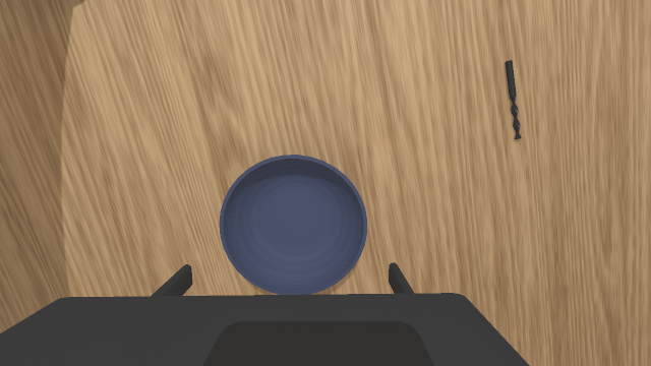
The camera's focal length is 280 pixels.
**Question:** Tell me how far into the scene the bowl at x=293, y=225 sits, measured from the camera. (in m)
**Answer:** 0.248 metres

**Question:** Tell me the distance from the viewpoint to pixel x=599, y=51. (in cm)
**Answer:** 23.2 centimetres

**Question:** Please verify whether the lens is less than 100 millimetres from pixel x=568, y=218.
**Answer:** Nope

